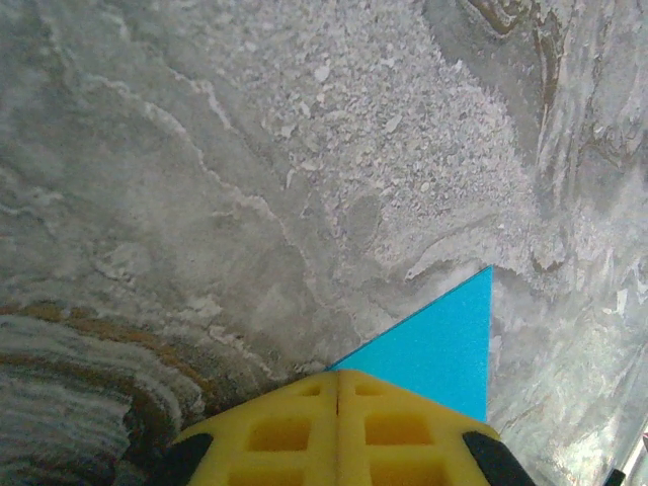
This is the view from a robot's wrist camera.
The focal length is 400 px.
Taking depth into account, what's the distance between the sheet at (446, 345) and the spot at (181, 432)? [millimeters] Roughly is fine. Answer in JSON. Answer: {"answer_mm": 85}
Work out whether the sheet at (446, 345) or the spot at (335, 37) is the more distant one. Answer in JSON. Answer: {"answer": "sheet at (446, 345)"}
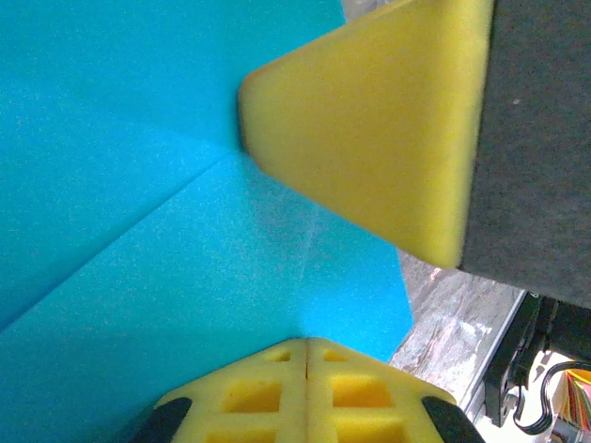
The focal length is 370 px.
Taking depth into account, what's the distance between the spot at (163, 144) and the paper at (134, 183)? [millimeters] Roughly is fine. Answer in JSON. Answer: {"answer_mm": 8}
